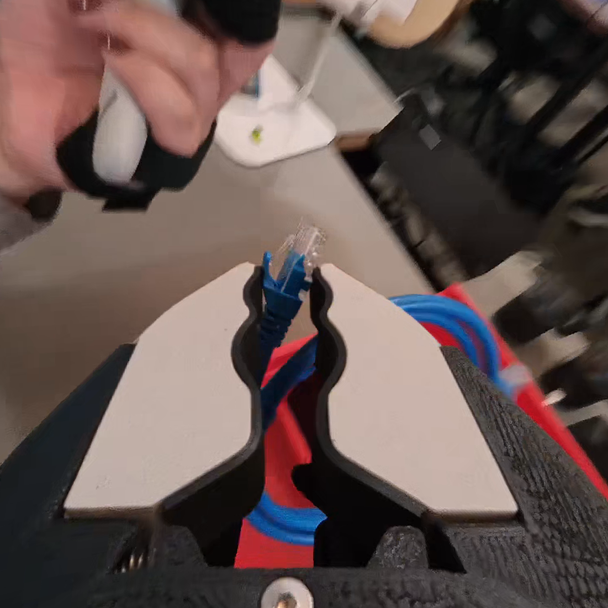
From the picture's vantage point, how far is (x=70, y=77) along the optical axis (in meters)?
0.173

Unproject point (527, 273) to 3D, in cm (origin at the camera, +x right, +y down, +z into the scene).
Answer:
(29.5, -4.0, 59.8)

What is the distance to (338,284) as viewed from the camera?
0.379 ft

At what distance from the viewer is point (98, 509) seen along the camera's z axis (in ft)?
0.208

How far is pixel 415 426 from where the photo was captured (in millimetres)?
77

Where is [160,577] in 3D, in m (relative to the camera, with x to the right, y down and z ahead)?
(-0.017, 0.032, 0.053)

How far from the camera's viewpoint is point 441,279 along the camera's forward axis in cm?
57.1

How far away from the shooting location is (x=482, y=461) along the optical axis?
0.072m

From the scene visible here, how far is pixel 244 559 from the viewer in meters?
0.300

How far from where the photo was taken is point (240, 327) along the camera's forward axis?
0.327ft

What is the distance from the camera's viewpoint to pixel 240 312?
0.104 meters
